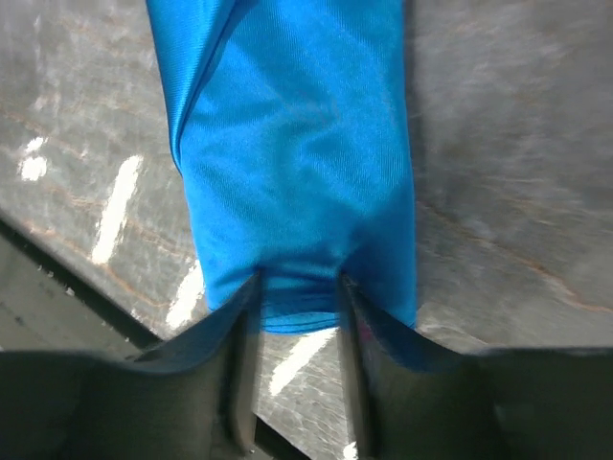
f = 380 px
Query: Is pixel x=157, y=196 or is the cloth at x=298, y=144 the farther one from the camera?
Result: My answer is pixel x=157, y=196.
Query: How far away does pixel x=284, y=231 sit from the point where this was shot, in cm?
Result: 13.8 cm or so.
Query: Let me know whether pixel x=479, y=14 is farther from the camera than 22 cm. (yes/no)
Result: no
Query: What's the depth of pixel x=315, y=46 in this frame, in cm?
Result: Around 11.7 cm.
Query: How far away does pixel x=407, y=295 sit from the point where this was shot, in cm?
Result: 14.1 cm, roughly.
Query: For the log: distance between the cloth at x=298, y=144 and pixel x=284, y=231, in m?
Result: It comes to 0.032 m.
